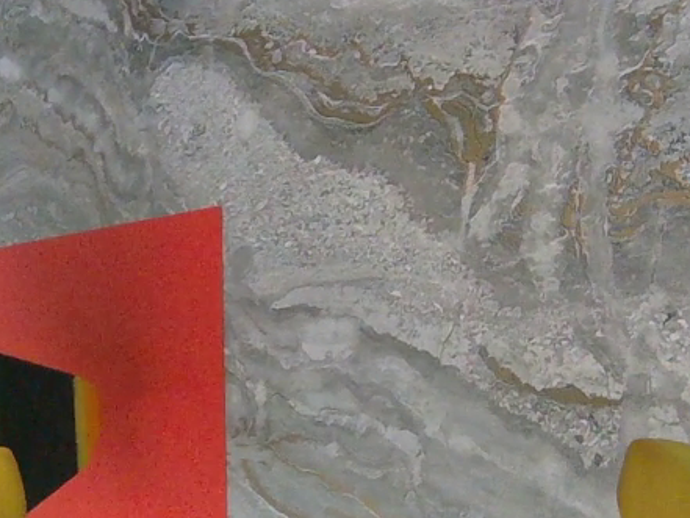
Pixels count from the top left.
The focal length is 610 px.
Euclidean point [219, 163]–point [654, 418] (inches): 7.0
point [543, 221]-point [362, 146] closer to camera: point [543, 221]
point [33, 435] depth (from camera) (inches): 8.0
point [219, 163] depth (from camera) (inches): 9.8
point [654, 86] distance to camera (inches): 6.5
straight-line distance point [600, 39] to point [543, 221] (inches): 2.1
